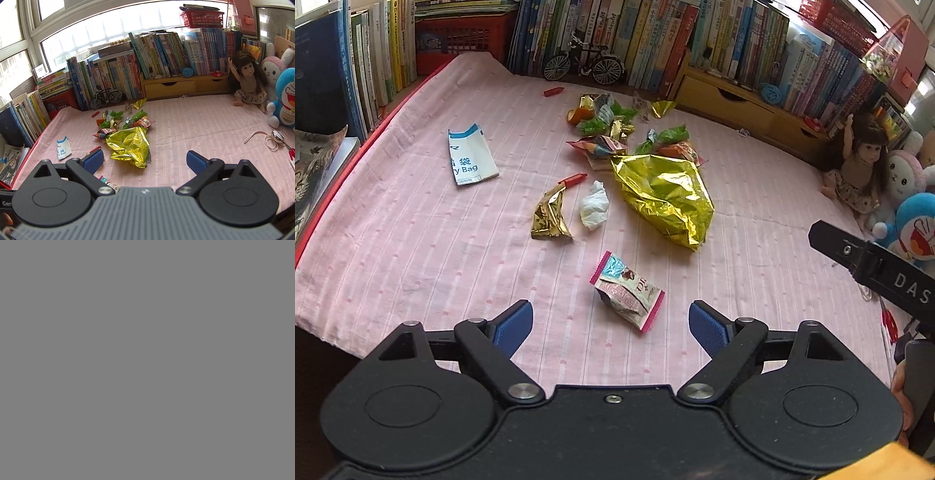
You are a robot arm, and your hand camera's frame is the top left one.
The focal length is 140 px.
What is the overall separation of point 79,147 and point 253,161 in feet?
1.963

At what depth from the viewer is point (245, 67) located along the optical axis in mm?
438

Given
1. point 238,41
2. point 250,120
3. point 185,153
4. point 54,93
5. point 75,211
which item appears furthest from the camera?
point 54,93

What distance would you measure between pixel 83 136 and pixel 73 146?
0.210 ft

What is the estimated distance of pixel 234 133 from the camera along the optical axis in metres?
0.398

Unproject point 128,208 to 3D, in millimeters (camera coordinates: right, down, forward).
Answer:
(-7, 35, 45)

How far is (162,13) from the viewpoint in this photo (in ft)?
2.184

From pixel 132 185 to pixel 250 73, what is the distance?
2.001ft

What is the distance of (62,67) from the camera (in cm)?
62.1

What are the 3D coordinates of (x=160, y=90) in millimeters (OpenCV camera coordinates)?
(69, -129, 645)

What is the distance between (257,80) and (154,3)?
0.712m

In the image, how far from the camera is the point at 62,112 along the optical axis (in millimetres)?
639

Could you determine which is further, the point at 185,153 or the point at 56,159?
the point at 56,159

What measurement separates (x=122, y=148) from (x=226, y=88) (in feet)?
1.883

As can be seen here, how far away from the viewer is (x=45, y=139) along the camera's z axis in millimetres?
505

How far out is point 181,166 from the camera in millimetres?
349

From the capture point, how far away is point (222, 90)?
0.622 meters

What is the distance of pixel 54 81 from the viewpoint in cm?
61.1

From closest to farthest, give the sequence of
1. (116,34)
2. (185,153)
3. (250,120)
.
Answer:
(185,153)
(250,120)
(116,34)

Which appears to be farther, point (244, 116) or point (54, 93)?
point (54, 93)

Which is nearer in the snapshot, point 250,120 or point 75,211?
point 75,211

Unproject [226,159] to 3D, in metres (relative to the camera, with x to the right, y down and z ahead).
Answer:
(0.232, 0.119, 0.334)

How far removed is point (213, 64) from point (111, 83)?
1.721 ft
